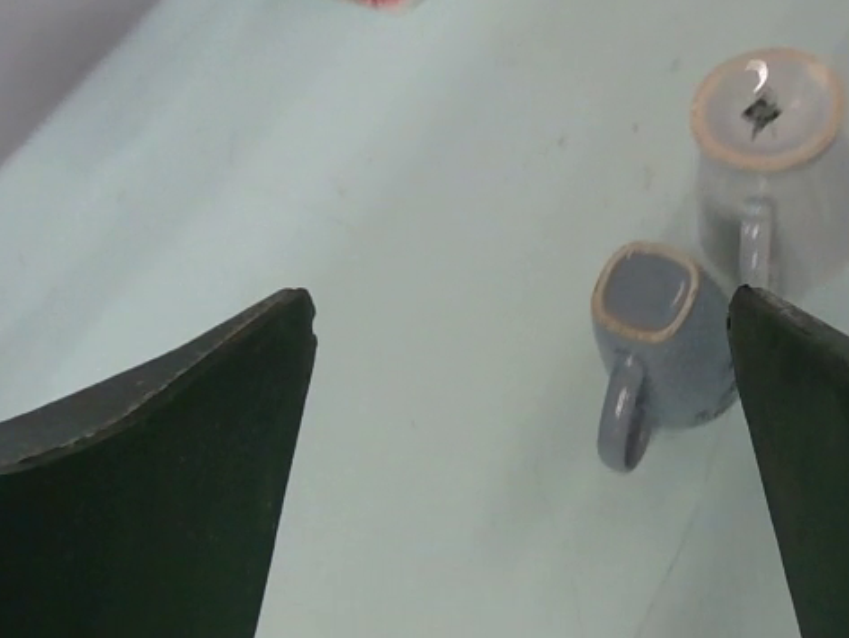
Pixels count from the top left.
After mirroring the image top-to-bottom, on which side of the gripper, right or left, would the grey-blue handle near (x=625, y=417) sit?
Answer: right
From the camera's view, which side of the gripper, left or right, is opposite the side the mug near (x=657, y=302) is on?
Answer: left
